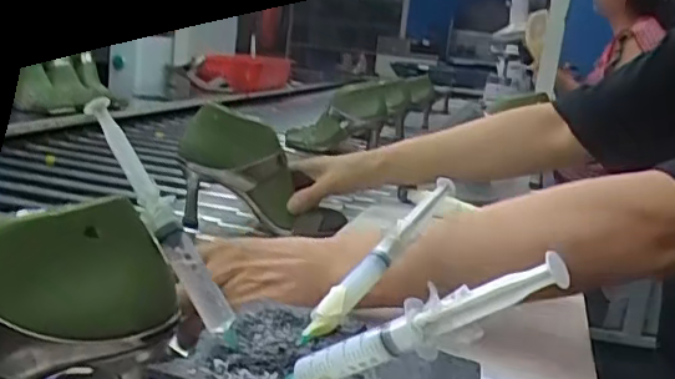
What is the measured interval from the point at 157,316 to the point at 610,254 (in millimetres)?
306

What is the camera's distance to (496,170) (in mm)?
1019

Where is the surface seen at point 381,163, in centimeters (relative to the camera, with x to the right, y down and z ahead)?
(5.7, -3.3, 92.4)

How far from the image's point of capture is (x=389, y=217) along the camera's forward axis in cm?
88.3

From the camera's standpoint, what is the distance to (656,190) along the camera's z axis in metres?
0.498

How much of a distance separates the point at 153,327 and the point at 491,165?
700 mm

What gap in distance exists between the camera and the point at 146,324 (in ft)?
1.346

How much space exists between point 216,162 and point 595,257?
614mm

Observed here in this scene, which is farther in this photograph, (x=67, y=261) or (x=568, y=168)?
(x=568, y=168)

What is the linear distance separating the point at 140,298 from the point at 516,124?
1.999 ft

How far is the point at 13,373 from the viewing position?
15.79 inches

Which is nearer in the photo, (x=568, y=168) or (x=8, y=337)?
(x=8, y=337)

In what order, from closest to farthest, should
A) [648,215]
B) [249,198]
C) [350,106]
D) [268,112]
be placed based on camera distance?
1. [648,215]
2. [249,198]
3. [350,106]
4. [268,112]

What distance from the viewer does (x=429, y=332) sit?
0.321 m

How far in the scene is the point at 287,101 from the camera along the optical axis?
2.954 metres

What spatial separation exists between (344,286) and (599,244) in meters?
0.179

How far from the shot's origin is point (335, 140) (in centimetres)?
164.2

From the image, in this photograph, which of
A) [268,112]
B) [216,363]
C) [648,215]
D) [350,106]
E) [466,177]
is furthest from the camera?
[268,112]

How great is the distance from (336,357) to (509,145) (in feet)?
2.226

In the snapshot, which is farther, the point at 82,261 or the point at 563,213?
the point at 563,213

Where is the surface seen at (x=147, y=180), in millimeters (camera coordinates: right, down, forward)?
(-111, -5, 415)

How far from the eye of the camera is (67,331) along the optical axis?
399mm

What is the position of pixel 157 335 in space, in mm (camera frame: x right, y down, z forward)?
(-104, 84, 410)
